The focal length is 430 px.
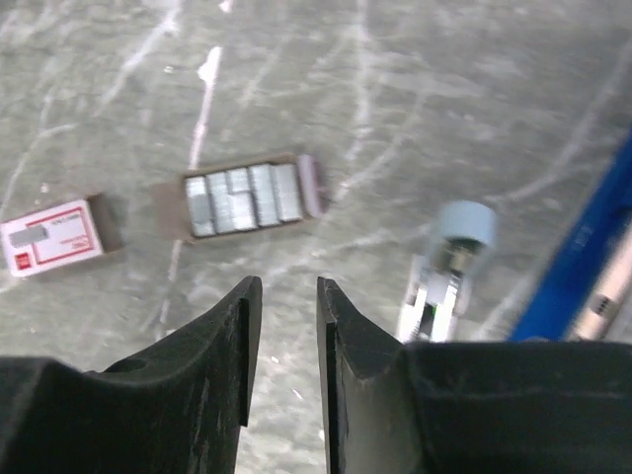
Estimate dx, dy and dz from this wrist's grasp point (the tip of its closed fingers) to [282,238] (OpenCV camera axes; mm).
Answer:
(-10, -17, 102)

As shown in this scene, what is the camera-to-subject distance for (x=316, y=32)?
0.777 ft

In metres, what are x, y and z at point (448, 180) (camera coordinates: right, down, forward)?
(0.071, -0.031, 0.232)

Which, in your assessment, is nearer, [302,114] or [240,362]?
[240,362]

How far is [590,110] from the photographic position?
0.217m

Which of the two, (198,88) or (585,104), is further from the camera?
(198,88)

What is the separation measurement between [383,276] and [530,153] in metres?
0.100

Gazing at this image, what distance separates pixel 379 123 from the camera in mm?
236

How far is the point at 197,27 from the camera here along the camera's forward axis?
0.248 meters

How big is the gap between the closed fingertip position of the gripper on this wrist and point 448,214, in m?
0.072

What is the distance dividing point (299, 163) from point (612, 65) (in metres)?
0.165

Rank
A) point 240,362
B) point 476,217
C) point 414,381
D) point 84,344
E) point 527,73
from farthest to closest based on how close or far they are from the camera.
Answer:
point 84,344, point 527,73, point 476,217, point 240,362, point 414,381

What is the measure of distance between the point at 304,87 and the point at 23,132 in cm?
19.0

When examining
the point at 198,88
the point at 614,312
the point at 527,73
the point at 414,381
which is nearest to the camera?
the point at 414,381

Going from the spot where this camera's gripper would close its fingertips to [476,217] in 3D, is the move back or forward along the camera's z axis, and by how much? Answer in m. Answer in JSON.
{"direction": "forward", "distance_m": 0.020}

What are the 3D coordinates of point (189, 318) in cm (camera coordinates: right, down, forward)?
(-8.0, 5.1, 26.6)

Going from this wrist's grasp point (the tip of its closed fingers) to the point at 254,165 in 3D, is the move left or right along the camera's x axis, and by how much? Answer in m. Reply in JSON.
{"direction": "left", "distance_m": 0.027}

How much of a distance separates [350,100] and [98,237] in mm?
169

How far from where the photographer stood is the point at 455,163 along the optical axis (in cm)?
23.1

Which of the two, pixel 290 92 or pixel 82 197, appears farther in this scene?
pixel 82 197

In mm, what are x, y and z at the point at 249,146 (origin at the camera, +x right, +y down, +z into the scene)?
(-39, -53, 249)

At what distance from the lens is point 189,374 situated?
0.220ft

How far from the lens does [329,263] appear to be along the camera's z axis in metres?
0.247

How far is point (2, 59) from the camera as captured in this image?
0.894 ft

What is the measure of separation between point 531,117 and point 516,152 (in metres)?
0.019

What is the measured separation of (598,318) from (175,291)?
22.8cm

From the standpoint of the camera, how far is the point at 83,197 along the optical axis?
27.1cm
